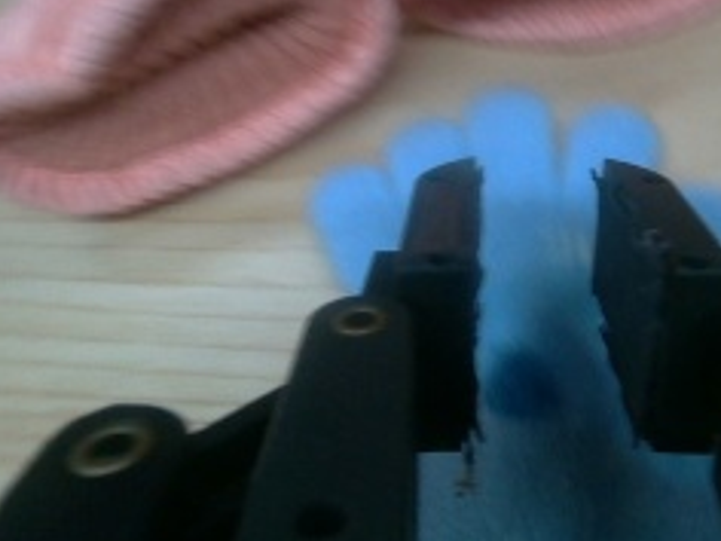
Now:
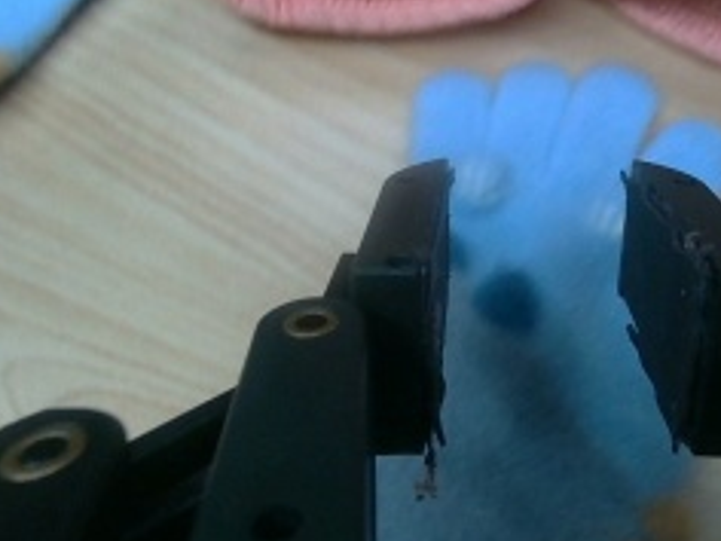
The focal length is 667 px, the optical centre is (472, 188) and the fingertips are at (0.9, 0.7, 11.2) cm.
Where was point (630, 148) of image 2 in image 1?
[549, 162]
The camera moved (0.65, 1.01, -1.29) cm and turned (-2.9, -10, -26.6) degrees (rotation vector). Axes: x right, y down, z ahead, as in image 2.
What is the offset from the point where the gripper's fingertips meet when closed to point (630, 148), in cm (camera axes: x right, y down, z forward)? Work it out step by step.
In image 1: (549, 162)
Lens distortion: small
Without the rotation = (549, 162) rotated by (2.9, 10, 26.6) degrees = (678, 194)
Shift in x = 678 − 630 = 48 px
Pixels from centre = 678 − 472 = 206 px
Depth = (focal length × move right − pixels from centre × move ahead) ÷ shift = (667 × 0.65 − 206 × (-1.29)) ÷ 48 = (433.55 − (-265.74)) ÷ 48 = 699.29 ÷ 48 = 14.6 cm
Right of the camera = (x − centre x) × depth ÷ focal length = (630 − 472) × 14.6 ÷ 667 = 3.5 cm
Down from the camera = (y − centre y) × depth ÷ focal length = (148 − 188) × 14.6 ÷ 667 = -0.9 cm
Offset = (right, down, depth) − fingertips = (3.5, -0.9, 14.6) − (0.9, 0.7, 11.2) = (2.6, -1.6, 3.4) cm
Would the fingertips close on that exact spot? no
